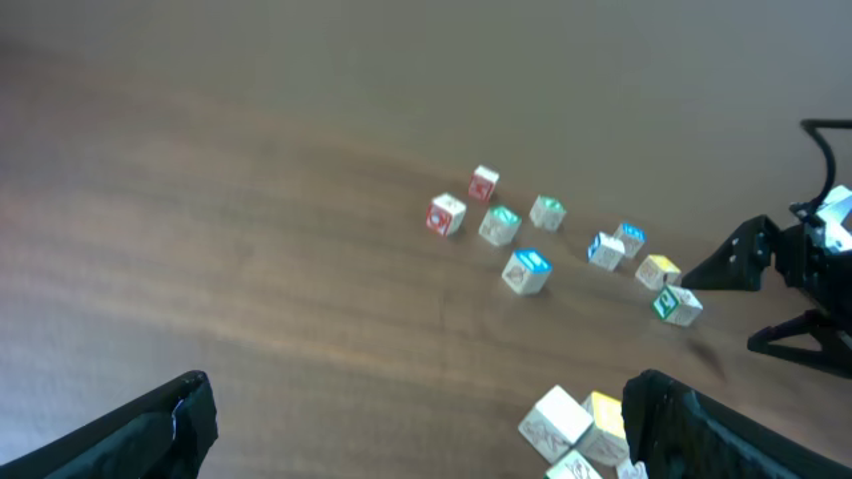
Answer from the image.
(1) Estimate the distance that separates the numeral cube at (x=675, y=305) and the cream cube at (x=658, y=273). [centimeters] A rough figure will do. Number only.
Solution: 6
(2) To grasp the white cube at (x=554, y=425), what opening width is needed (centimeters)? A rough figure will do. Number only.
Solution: 4
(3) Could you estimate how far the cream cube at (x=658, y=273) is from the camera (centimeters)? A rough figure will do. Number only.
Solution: 50
